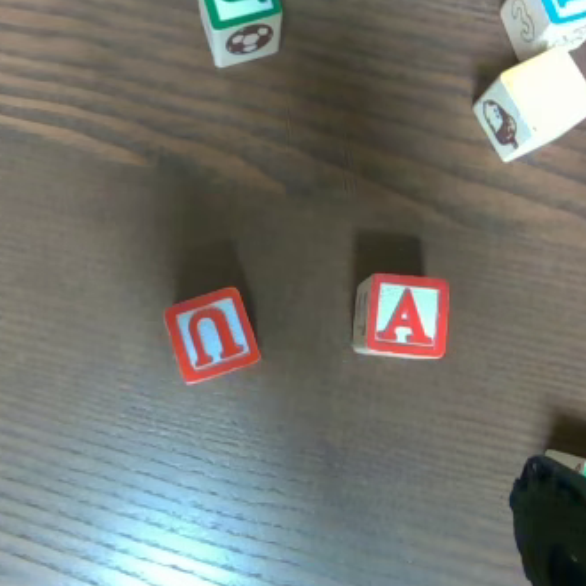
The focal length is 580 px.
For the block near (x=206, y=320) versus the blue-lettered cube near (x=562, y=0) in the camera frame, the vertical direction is down.
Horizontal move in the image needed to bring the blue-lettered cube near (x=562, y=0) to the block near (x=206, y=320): left.
